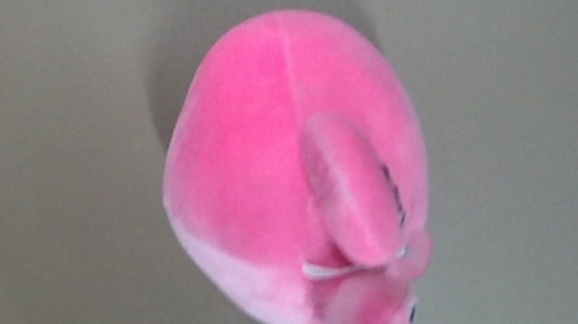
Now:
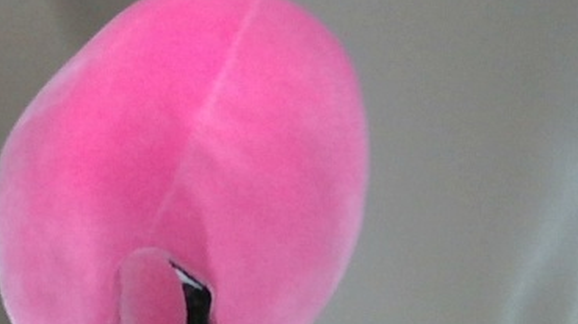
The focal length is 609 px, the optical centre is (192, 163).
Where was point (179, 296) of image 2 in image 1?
moved
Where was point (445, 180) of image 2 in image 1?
out of view
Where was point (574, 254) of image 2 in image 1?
out of view
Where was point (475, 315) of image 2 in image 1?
out of view
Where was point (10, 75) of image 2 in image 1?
out of view
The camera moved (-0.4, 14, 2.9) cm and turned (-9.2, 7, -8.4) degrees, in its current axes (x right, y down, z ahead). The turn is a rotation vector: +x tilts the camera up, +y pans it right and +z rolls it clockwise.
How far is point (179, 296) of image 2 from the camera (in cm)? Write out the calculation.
In image 1: it moved, so can't triangulate
Depth ≈ 13.8 cm
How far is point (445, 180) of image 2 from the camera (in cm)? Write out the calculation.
In image 1: out of view, so can't triangulate
Depth ≈ 45.7 cm
